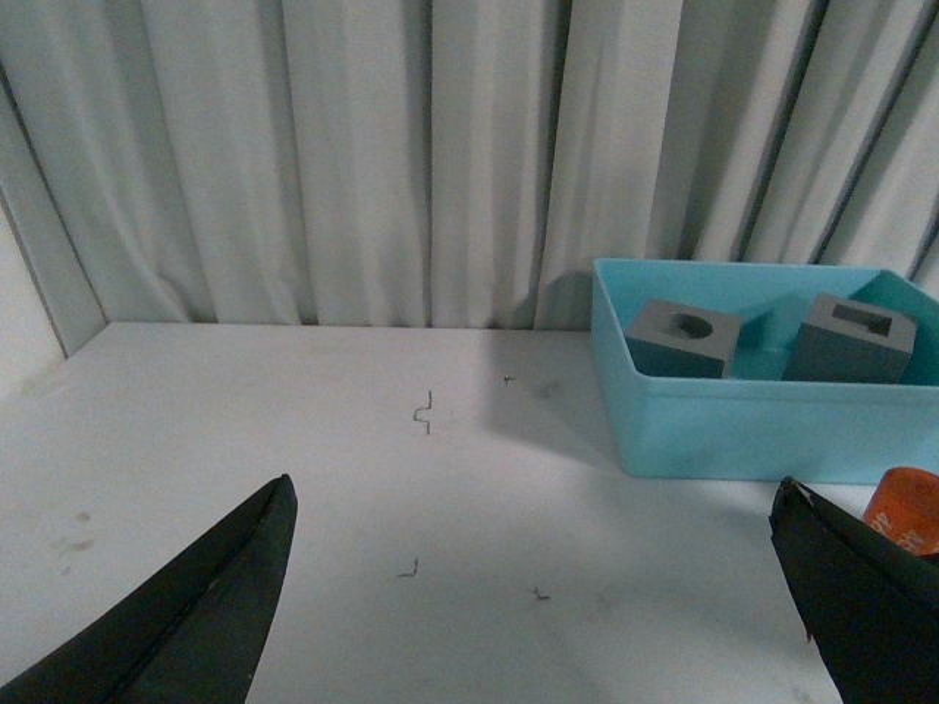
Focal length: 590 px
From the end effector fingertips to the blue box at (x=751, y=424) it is 39.6 cm.
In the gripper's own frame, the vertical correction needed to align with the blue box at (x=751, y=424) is 19.2 cm down.
